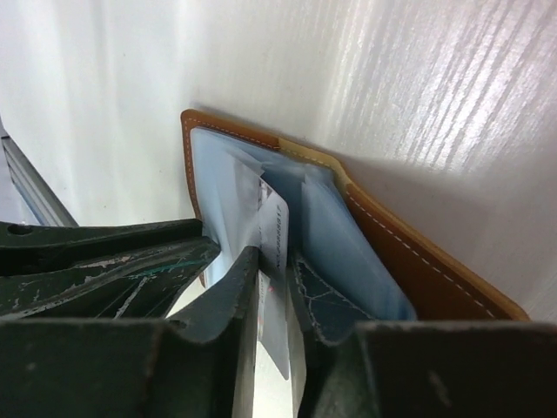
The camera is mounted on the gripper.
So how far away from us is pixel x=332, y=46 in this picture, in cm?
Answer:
About 11.1 cm from the camera.
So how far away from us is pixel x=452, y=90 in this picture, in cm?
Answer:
About 9.2 cm from the camera.
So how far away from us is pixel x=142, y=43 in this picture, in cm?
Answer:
About 18.8 cm from the camera.
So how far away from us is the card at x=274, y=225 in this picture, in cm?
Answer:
About 13.0 cm from the camera.
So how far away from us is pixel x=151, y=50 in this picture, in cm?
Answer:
About 18.4 cm from the camera.
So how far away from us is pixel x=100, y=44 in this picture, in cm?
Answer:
About 22.2 cm from the camera.
